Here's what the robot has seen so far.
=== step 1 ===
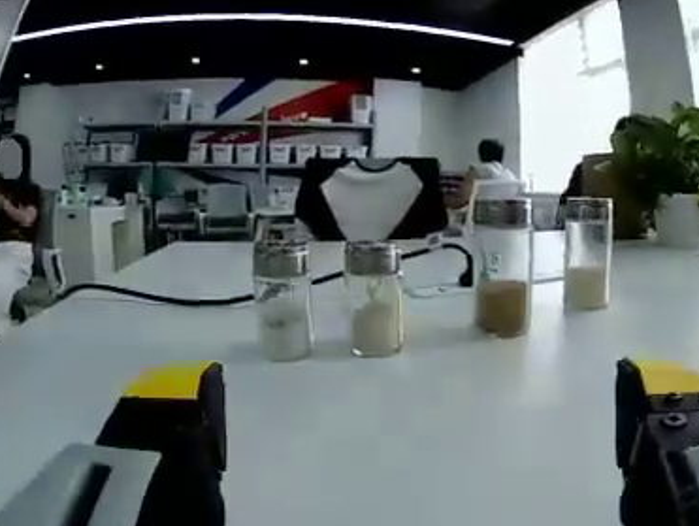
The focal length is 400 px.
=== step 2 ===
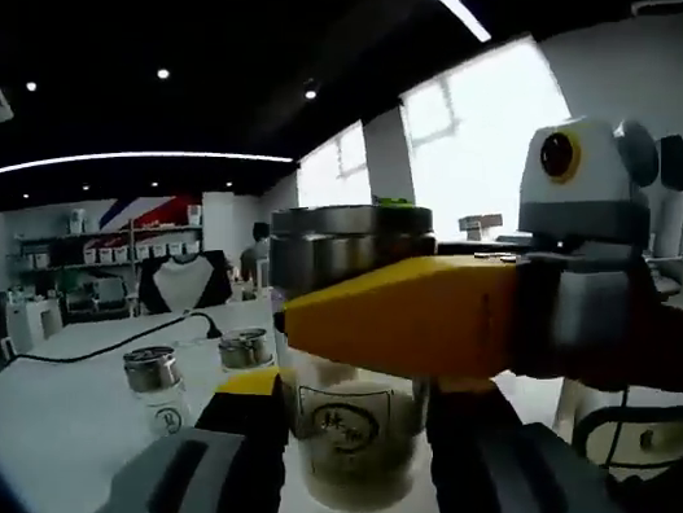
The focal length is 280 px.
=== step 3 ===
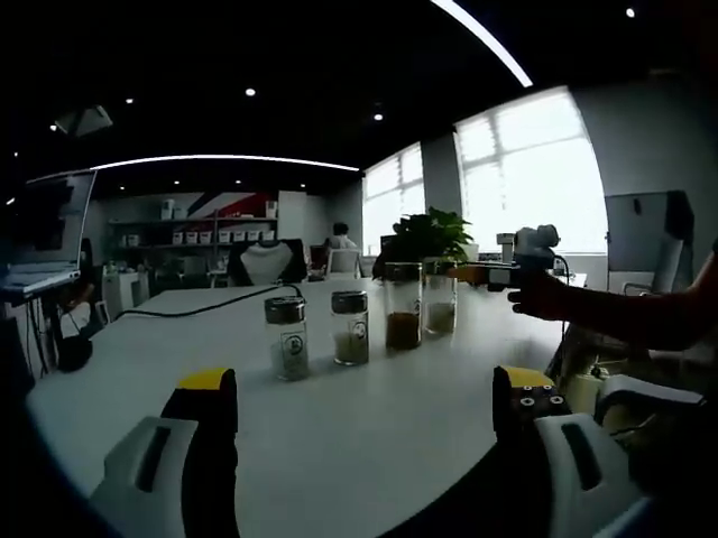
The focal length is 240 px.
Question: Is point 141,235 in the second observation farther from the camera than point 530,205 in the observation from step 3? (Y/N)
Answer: Y

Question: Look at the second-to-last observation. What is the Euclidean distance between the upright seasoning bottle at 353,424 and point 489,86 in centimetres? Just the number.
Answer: 282.9

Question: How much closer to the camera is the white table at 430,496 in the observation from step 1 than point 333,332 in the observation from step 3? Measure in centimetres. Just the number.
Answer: 13.3

